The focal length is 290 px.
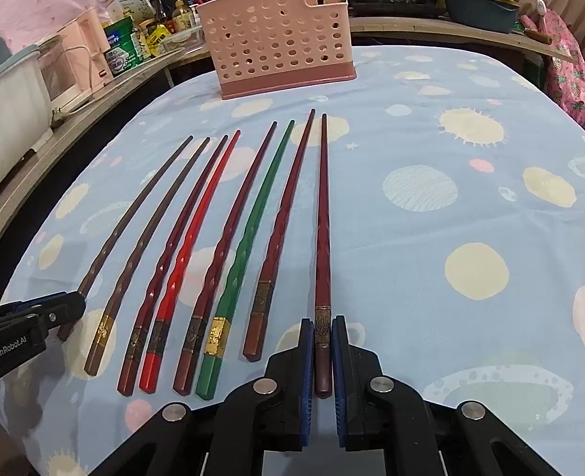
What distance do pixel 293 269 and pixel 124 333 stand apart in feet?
0.36

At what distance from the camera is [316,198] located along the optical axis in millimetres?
186

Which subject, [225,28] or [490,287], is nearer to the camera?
[490,287]

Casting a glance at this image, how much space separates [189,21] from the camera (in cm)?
85.5

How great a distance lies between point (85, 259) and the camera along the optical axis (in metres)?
0.21

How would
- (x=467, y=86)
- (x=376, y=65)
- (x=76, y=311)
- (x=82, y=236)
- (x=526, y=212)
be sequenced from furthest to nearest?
1. (x=376, y=65)
2. (x=467, y=86)
3. (x=82, y=236)
4. (x=76, y=311)
5. (x=526, y=212)

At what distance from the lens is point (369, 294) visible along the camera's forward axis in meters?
0.13

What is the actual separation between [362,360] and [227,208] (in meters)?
0.15

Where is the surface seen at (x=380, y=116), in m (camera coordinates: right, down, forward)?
(0.078, -0.112, 0.245)

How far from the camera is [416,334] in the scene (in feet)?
0.37

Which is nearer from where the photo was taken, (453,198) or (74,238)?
(453,198)

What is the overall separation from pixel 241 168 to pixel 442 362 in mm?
196

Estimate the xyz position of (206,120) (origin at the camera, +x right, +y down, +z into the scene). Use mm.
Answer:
(-107, -142, 327)

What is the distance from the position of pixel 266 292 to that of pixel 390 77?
31.4 centimetres

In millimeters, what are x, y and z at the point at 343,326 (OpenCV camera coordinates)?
(19, 34, 109)

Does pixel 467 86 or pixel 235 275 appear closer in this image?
pixel 235 275

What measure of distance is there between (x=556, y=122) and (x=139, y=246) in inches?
16.47

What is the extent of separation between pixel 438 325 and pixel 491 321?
26mm

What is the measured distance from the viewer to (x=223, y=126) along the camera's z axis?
0.30m

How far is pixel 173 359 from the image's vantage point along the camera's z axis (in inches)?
5.19

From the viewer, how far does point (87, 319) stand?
0.538 feet

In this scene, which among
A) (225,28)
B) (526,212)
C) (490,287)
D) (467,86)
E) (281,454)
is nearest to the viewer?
(281,454)

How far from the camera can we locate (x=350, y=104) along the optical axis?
10.74 inches
